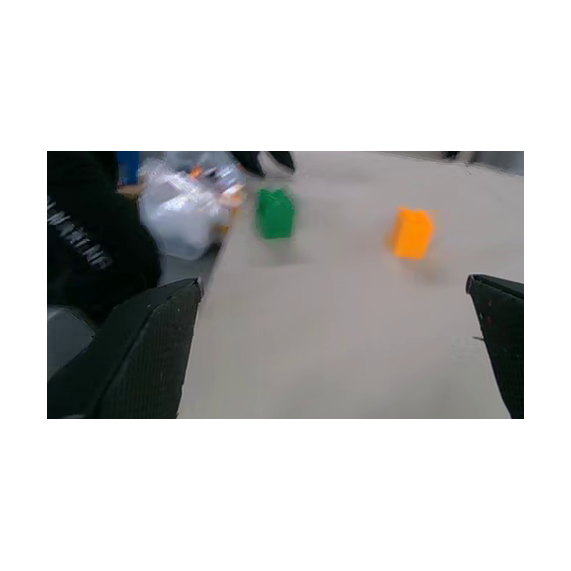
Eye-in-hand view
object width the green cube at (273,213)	40 mm
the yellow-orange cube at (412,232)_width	40 mm
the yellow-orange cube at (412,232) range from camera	373 mm
